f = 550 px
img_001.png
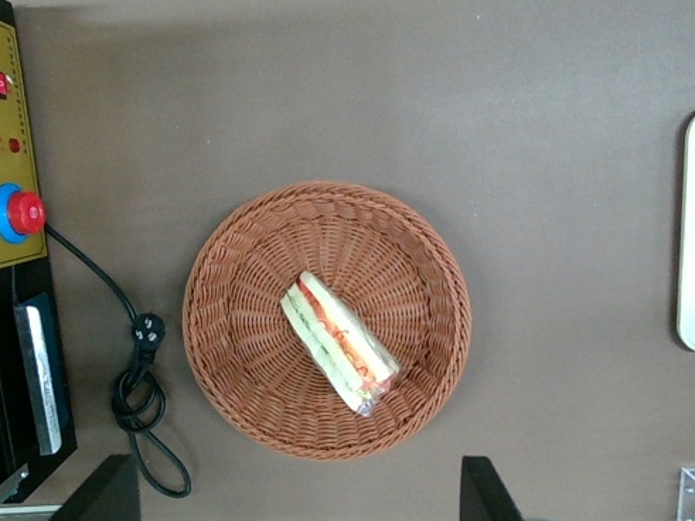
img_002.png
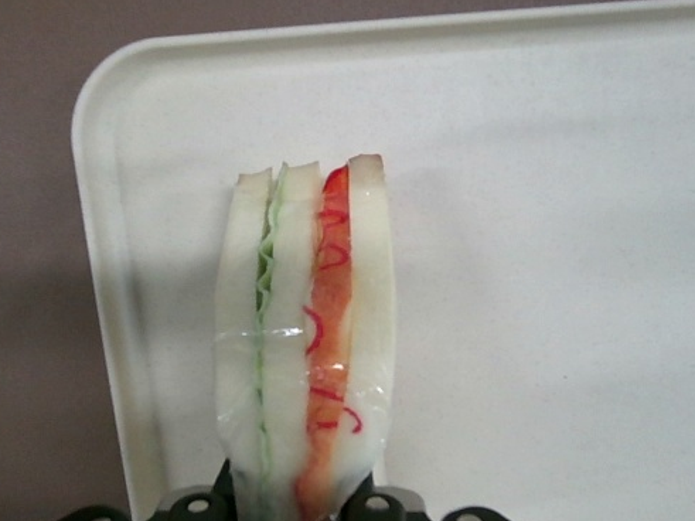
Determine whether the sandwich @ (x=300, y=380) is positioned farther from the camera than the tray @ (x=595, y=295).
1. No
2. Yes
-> 1
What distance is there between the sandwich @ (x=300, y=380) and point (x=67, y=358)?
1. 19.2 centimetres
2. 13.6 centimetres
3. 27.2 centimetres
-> 2
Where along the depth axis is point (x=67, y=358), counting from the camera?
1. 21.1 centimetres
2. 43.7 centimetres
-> 1
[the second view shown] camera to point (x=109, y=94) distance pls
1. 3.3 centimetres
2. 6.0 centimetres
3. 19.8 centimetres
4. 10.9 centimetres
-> 3
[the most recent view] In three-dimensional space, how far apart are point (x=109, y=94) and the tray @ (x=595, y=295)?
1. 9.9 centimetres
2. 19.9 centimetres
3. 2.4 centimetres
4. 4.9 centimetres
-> 2
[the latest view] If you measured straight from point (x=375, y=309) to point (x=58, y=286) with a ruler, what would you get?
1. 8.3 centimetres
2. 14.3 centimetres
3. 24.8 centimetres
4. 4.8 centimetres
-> 2
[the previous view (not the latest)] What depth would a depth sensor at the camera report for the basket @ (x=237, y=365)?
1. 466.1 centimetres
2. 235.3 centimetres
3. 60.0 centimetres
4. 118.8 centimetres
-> 3
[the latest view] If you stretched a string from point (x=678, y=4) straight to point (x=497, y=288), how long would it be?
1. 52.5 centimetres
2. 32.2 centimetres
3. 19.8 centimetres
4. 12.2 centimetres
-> 4
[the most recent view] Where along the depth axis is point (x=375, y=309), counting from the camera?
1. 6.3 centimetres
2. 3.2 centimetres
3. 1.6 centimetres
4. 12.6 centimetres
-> 4
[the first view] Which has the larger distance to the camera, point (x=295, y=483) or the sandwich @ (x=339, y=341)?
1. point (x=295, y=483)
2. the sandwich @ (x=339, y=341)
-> 1
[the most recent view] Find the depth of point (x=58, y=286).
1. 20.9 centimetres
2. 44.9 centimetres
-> 1
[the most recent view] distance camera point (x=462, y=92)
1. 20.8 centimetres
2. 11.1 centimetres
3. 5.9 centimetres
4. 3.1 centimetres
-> 1
